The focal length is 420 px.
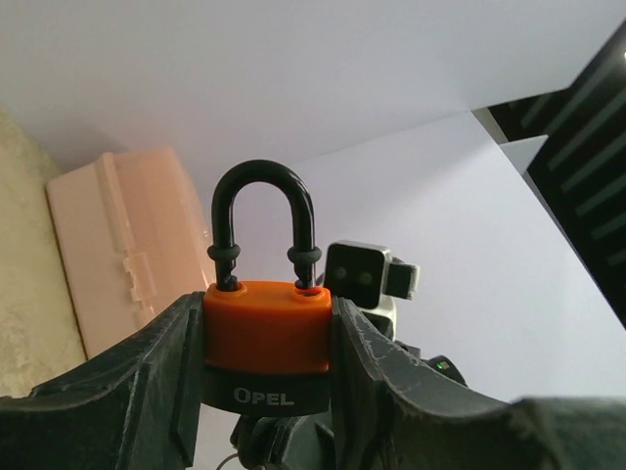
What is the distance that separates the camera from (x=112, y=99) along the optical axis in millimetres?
656

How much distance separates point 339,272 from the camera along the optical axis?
0.295 metres

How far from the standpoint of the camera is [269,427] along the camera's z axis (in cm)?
15.1

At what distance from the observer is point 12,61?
0.546m

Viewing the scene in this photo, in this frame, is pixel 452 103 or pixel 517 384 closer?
pixel 517 384

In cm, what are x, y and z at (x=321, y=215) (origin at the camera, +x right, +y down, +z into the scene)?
(1.7, -4.2, 93.8)

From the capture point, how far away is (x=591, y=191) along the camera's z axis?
247.1cm

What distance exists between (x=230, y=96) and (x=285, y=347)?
690mm

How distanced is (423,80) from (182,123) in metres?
0.502

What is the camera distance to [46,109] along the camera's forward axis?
62.7cm

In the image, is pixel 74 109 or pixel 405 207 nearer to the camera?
pixel 74 109

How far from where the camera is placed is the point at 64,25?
0.532 meters

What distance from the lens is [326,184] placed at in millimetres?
972

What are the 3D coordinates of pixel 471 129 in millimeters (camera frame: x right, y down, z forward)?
(381, -253, 1030)

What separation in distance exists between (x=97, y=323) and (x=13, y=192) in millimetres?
218

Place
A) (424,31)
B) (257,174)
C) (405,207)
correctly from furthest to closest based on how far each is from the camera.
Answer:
(405,207) > (424,31) > (257,174)

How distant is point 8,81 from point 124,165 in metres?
0.188
